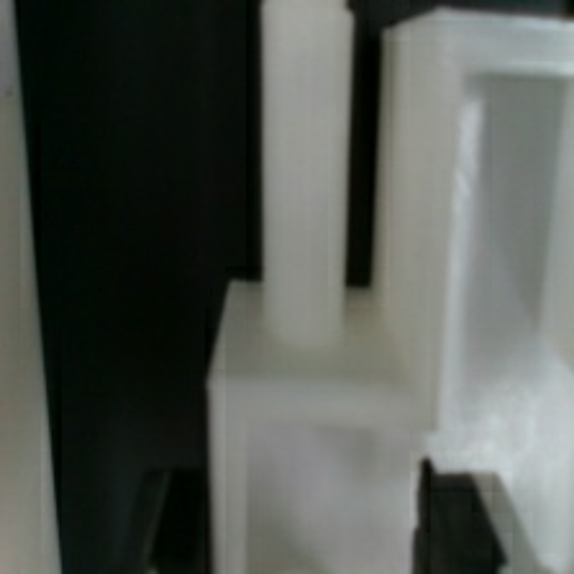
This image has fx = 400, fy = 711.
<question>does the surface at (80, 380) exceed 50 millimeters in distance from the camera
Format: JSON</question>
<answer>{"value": true}</answer>
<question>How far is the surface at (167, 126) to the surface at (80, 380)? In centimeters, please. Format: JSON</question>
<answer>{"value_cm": 3.8}</answer>
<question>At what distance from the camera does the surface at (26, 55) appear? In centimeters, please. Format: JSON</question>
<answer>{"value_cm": 8.0}</answer>
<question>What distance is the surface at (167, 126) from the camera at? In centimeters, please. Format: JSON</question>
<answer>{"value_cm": 8.3}</answer>
